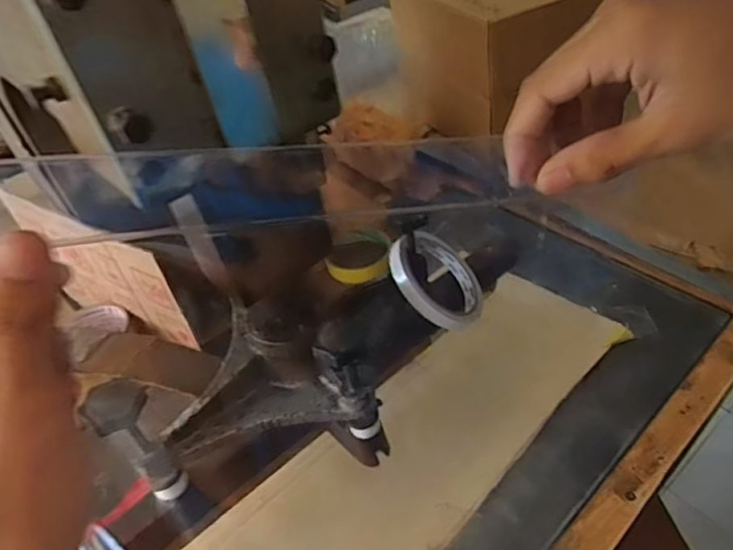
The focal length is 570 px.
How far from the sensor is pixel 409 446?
0.512 metres

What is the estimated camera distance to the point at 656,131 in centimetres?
21.3

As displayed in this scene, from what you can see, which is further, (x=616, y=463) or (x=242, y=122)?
(x=616, y=463)

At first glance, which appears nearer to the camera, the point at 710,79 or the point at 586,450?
the point at 710,79

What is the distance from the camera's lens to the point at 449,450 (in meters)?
0.500

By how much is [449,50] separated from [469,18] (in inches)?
2.46

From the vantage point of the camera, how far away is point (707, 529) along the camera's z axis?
127.6cm

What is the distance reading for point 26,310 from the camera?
7.43 inches

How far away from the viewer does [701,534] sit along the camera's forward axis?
4.149 feet

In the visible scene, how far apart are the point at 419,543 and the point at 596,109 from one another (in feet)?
1.146

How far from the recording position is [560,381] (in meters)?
0.519

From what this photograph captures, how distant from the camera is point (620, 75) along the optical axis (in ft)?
0.695

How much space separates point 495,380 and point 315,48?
365 mm

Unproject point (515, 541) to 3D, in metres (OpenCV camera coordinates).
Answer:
(0.117, 0.208, 0.429)

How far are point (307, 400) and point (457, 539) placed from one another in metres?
0.168

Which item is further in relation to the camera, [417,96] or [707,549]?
[707,549]

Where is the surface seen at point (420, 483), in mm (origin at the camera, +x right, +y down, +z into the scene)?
(47, 179, 482)

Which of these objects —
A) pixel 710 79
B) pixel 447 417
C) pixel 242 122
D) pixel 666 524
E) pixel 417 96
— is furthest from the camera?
pixel 417 96

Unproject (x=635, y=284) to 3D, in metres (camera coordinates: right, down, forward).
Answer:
(0.297, 0.011, 0.595)

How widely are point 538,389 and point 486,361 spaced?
0.062m

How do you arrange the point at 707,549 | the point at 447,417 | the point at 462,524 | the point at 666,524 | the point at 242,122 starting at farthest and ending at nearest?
1. the point at 707,549
2. the point at 666,524
3. the point at 447,417
4. the point at 462,524
5. the point at 242,122

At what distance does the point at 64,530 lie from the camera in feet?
0.663

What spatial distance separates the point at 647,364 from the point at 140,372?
0.454 metres
